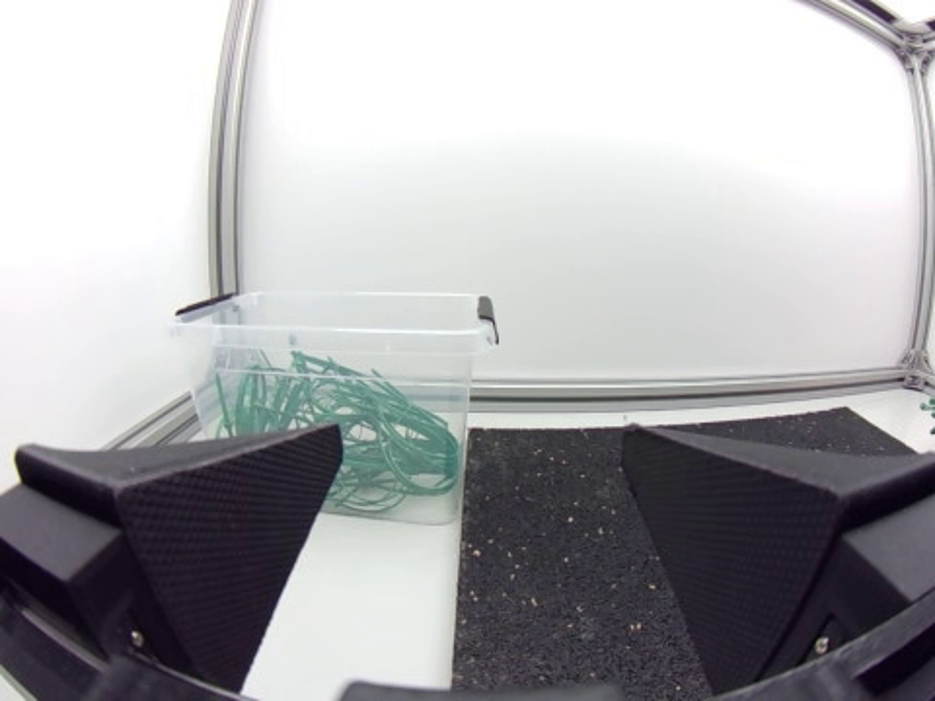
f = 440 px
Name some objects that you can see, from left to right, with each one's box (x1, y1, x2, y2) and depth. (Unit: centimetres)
- clear plastic bin: [173, 292, 499, 524]; 30.7 cm
- green zip tie bundle: [214, 350, 460, 514]; 32.8 cm

